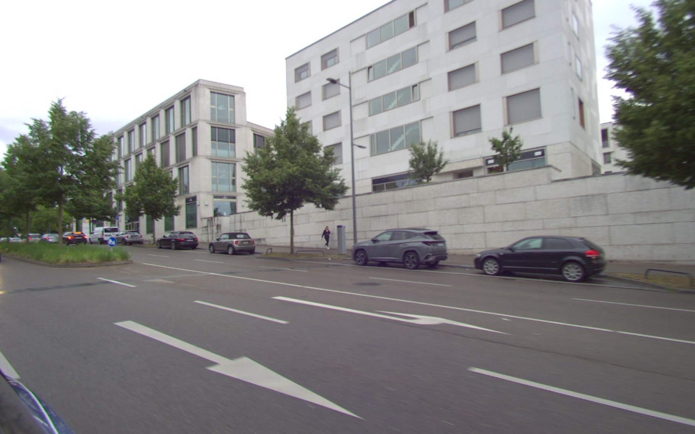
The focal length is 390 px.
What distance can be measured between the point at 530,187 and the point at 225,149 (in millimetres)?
42360

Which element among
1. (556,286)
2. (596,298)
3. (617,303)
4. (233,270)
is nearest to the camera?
(617,303)

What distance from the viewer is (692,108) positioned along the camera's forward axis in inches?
380

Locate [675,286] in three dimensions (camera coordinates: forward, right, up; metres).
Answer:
(10.40, 8.90, -1.84)

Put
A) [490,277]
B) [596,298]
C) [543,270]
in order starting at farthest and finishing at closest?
[490,277] > [543,270] > [596,298]

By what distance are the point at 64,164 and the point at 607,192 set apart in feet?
89.0

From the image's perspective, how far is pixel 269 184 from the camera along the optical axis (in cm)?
2081

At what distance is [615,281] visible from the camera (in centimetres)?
1211

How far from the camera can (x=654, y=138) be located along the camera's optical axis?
33.3ft

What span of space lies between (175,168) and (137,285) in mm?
40003

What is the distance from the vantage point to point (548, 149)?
23.7 meters

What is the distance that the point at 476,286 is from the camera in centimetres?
1095

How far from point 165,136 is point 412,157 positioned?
34503 mm

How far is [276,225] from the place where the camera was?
33.5 m

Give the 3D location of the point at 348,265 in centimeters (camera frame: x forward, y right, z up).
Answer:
(1803, 4, -221)

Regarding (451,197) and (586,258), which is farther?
(451,197)

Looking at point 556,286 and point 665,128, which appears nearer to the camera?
point 665,128

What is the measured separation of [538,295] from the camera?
377 inches

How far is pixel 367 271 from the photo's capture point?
15490mm

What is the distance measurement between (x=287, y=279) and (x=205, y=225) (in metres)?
32.2

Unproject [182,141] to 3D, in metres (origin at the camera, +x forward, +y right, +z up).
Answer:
(46.28, -19.74, 8.76)

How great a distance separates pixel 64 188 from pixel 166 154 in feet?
99.8
